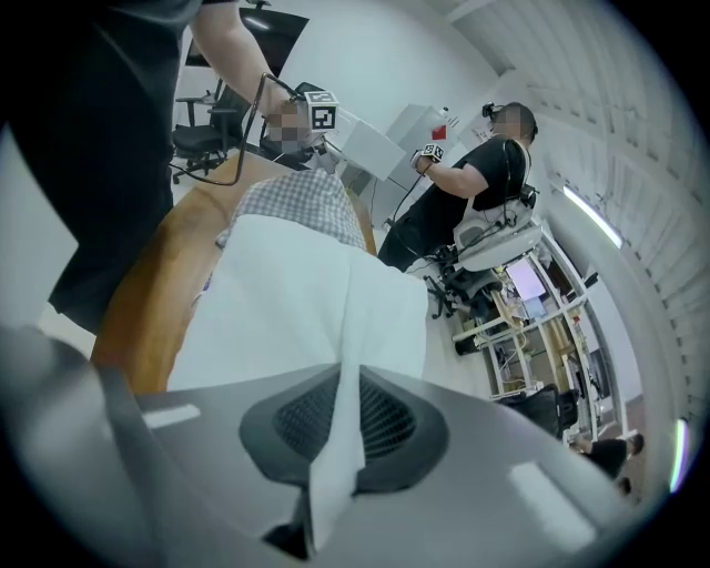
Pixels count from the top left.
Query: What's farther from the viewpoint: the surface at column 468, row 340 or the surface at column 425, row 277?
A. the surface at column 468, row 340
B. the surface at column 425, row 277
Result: B
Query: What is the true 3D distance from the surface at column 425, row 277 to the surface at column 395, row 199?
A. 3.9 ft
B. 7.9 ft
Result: A
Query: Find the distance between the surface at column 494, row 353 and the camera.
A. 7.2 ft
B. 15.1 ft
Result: A
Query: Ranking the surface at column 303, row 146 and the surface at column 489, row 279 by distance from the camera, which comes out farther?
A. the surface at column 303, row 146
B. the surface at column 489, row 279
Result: B
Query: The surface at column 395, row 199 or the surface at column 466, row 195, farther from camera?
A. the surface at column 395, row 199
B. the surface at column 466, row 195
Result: A
